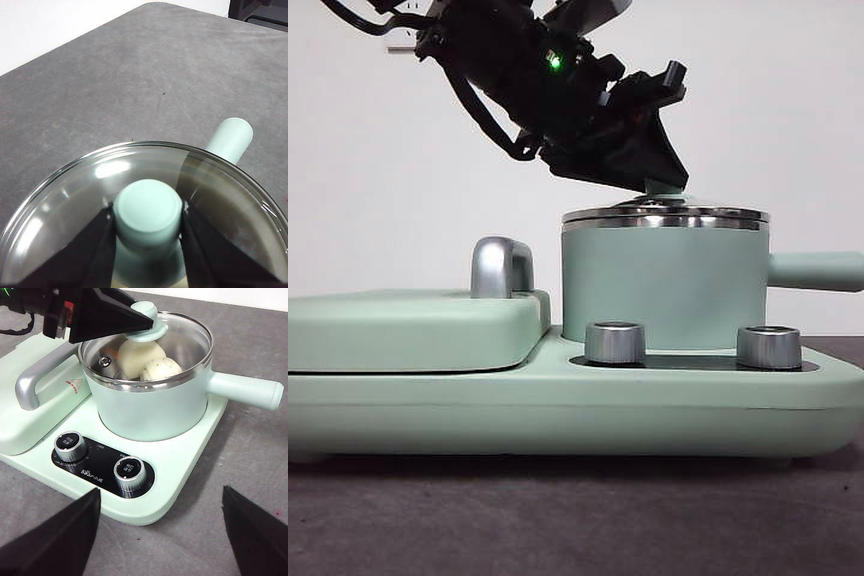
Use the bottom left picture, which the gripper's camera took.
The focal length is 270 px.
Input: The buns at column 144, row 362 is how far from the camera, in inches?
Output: Approx. 13.9 inches.
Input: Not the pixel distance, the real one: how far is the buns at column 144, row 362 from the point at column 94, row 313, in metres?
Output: Approx. 0.100 metres.
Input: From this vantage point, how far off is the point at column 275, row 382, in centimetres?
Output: Approx. 28.5 centimetres.
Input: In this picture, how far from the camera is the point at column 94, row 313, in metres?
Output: Approx. 0.269 metres.
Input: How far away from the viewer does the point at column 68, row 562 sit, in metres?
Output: Approx. 0.091 metres.
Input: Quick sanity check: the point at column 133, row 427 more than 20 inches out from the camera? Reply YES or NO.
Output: NO.
